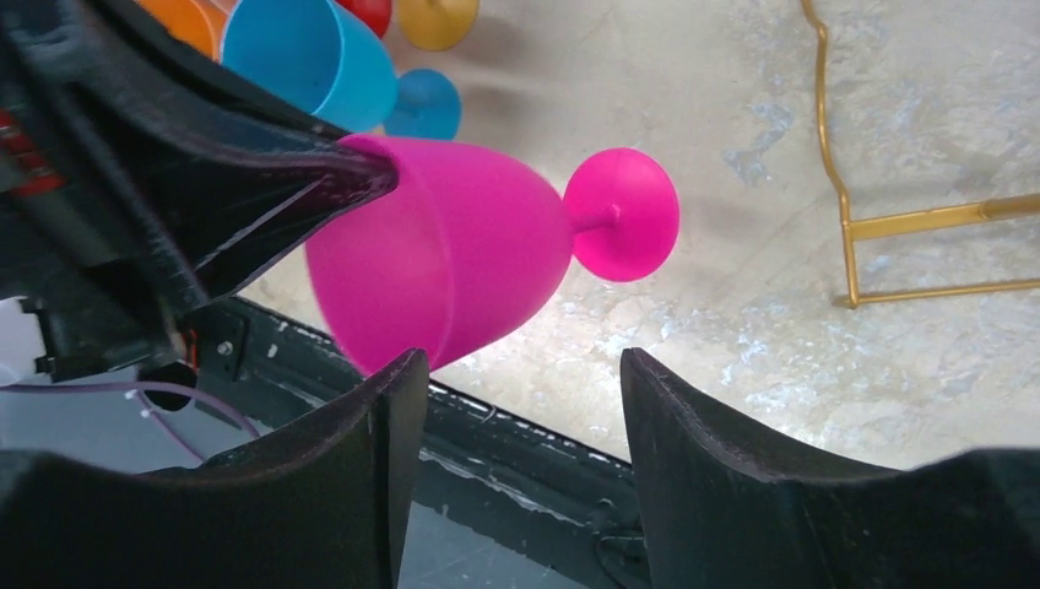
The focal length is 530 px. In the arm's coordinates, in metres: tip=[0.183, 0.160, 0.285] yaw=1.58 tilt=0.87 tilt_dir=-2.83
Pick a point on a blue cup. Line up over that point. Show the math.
Blue cup: pixel (301, 48)
Spot straight below the gripper: (646, 295)
Gap right in the image: about -0.204 m
Gap up in the image: about 0.162 m
Image right, in the arm's axes = (cos(yaw), sin(yaw)) = (cos(1.58), sin(1.58)) = (-0.009, 1.000)
Image up, in the arm's axes = (-sin(yaw), cos(yaw)) = (-1.000, -0.009)
Move = gap right * image right + gap up * image up = -0.204 * (-0.009, 1.000) + 0.162 * (-1.000, -0.009) = (-0.160, -0.205) m
New position = tip + move = (0.183, 0.160) + (-0.160, -0.205) = (0.023, -0.045) m
Length of the move = sqrt((-0.160)^2 + (-0.205)^2) = 0.260 m
Lined up before moving (within 0.02 m)? 0.260 >= 0.02, so no
